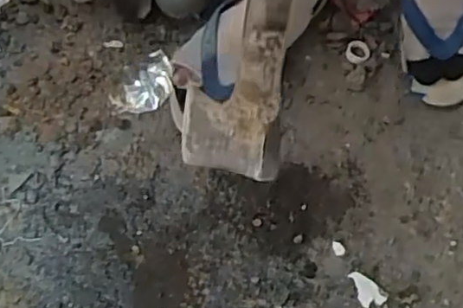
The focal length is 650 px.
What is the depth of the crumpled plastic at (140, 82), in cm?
75.1
